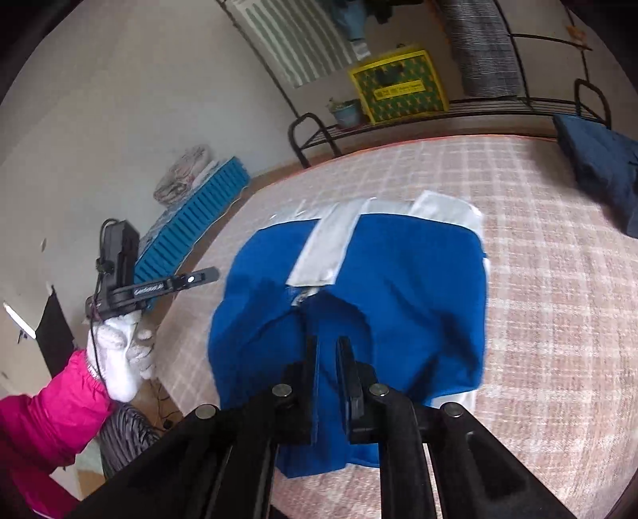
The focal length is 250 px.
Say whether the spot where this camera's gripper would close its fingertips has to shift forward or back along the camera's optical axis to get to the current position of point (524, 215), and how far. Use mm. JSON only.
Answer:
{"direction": "forward", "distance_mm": 86}

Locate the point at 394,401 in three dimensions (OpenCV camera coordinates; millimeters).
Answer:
(24, 41, 71)

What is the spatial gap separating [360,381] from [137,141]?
10.064 ft

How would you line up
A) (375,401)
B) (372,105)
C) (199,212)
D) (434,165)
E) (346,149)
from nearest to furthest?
1. (375,401)
2. (434,165)
3. (372,105)
4. (346,149)
5. (199,212)

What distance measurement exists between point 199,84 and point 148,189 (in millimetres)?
1263

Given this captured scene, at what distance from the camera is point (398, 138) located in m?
1.169

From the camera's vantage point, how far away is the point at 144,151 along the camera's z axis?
6.270 feet

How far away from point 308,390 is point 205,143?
2.485 meters

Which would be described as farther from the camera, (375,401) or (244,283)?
(244,283)

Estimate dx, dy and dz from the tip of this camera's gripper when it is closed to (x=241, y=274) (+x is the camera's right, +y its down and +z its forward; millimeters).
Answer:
(-98, -40, 160)

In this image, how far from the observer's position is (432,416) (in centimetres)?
6.6

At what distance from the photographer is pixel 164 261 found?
157.4 cm

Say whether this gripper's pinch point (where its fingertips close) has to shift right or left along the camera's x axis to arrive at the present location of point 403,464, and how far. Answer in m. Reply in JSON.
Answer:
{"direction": "right", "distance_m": 0.020}

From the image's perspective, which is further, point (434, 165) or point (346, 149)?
point (346, 149)

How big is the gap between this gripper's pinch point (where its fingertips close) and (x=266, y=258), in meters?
0.181

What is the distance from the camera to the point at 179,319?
20.52 inches

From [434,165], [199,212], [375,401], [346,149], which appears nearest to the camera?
[375,401]

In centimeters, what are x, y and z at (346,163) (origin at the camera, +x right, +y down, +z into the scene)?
(6.1, -27.2, 53.7)

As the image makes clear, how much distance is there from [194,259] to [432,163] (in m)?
1.645

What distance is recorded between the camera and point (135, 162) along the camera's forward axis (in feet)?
6.024

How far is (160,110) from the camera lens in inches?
63.23

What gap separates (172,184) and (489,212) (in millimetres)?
2438

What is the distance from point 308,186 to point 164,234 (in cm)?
152.4

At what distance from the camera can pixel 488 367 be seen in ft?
0.517

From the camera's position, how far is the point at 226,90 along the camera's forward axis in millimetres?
1359

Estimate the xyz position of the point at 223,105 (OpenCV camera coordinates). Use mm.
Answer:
(-773, -1374, 1494)

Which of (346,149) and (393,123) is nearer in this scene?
(393,123)
